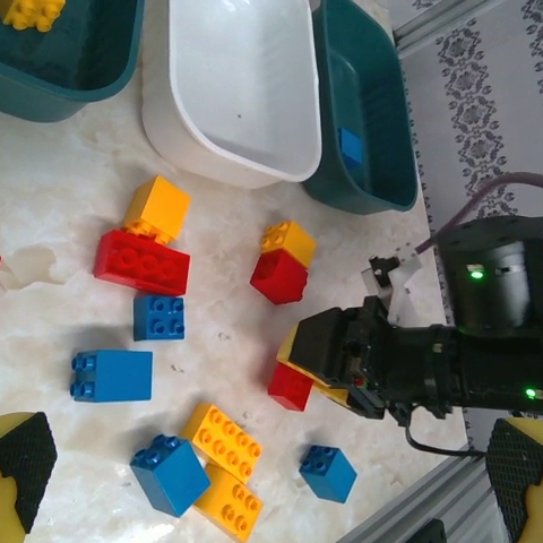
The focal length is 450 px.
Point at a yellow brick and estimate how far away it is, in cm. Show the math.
Location: (287, 236)
Endpoints: (265, 233), (315, 249)
Size in the image = sqrt((315 - 265)^2 + (249 - 233)^2) = 52 px
True size: about 5.0 cm
Distance = focal length * true size / size in the image = 450 * 5.0 / 52 = 43.3 cm
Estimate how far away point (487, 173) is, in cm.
71.6
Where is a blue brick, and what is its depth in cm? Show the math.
Location: (166, 468)
Endpoints: (153, 442), (189, 507)
Size in the image = sqrt((189 - 153)^2 + (507 - 442)^2) = 74 px
True size: about 4.9 cm
Distance = focal length * true size / size in the image = 450 * 4.9 / 74 = 29.8 cm
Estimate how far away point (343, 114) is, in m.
0.57
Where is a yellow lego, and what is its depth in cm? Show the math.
Location: (214, 434)
Endpoints: (208, 459), (237, 426)
Size in the image = sqrt((237 - 208)^2 + (459 - 426)^2) = 44 px
True size: about 3.2 cm
Distance = focal length * true size / size in the image = 450 * 3.2 / 44 = 32.7 cm
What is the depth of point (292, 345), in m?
0.37
